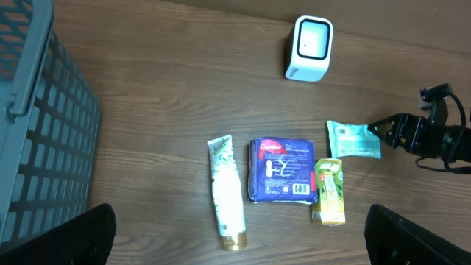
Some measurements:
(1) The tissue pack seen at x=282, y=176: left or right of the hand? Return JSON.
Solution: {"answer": "right"}
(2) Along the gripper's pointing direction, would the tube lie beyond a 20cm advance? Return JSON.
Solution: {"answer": true}
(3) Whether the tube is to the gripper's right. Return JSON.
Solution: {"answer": false}
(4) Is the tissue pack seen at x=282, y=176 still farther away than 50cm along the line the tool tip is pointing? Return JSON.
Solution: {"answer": false}
